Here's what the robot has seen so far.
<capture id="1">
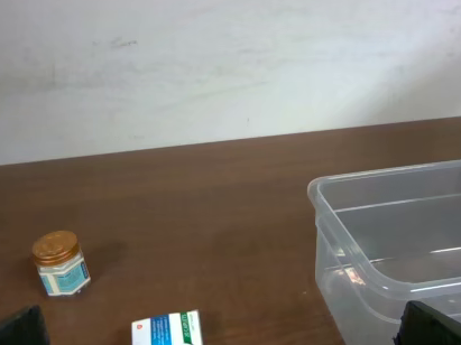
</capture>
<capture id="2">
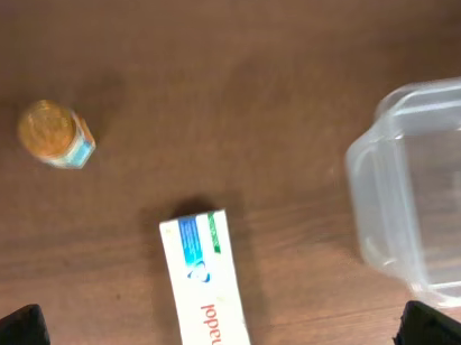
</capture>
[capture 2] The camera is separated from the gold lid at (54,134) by 26 centimetres.
